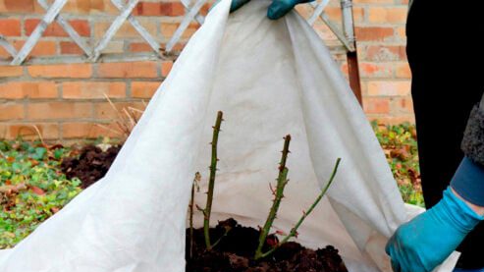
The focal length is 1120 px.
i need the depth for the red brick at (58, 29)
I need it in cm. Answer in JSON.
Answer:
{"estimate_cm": 341.6}
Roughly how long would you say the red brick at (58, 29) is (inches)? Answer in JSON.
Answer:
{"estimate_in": 7.9}
